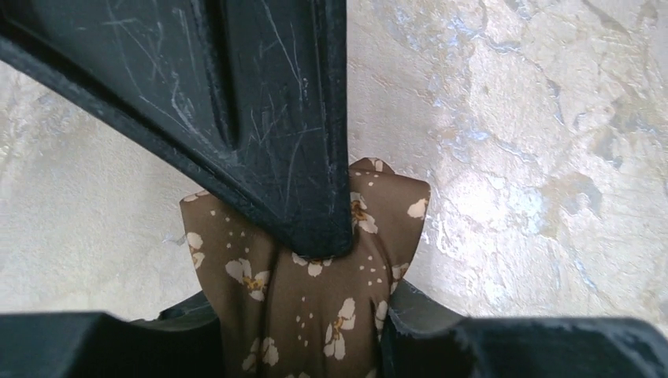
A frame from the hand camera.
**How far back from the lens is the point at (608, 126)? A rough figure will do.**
Depth: 18 cm.

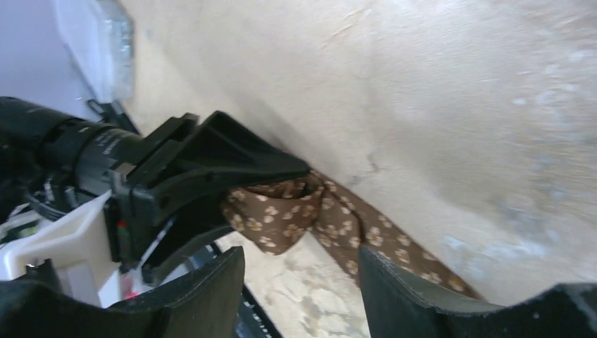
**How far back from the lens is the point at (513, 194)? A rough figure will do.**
Depth: 15 cm.

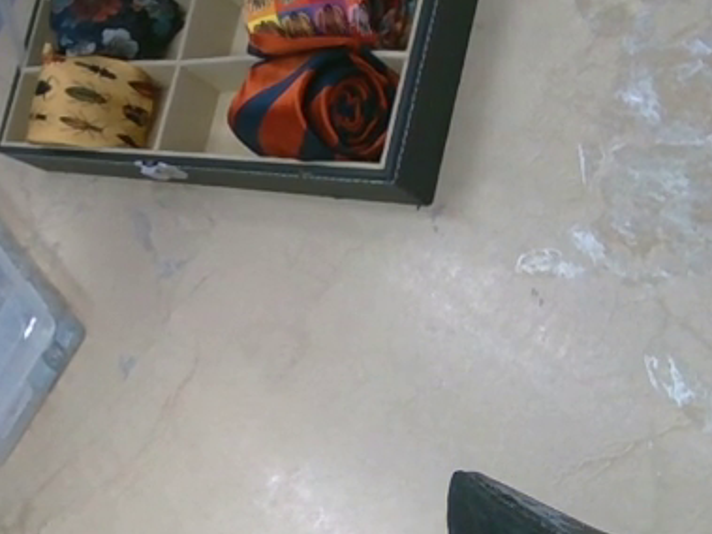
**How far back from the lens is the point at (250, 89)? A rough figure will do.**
Depth: 43 cm.

